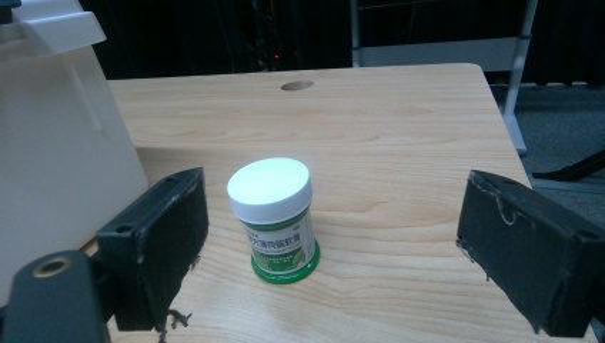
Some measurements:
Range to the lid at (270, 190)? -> Close to 14.3 cm.
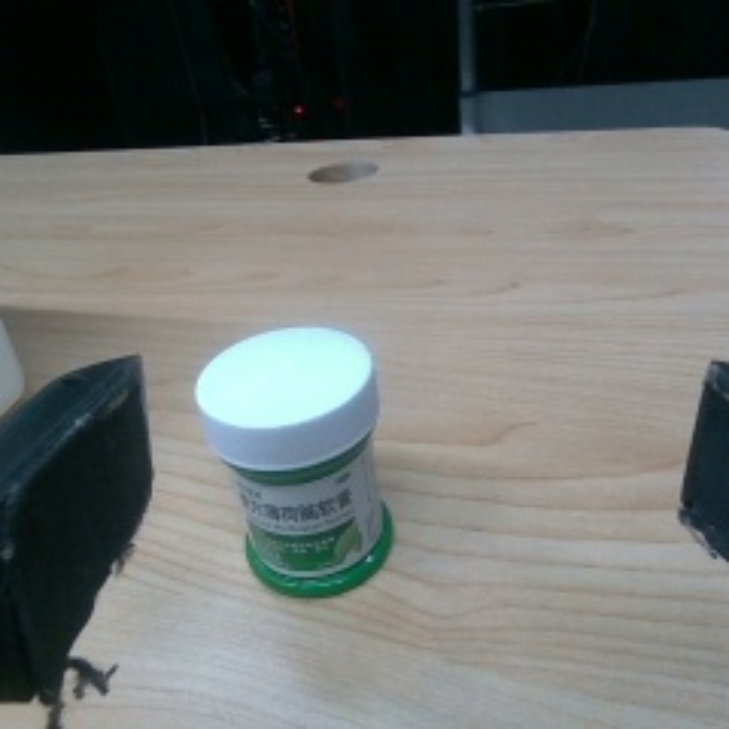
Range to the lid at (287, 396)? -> Close to 14.2 cm.
